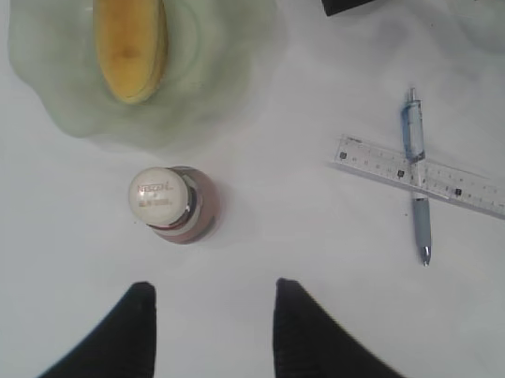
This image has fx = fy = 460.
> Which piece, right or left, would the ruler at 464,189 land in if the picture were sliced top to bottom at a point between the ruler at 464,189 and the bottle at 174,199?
right
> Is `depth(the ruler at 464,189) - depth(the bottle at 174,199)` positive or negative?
positive
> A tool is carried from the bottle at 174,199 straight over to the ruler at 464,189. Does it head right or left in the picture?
right
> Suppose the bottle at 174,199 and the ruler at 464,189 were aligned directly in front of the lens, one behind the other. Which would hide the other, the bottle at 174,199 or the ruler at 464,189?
the bottle
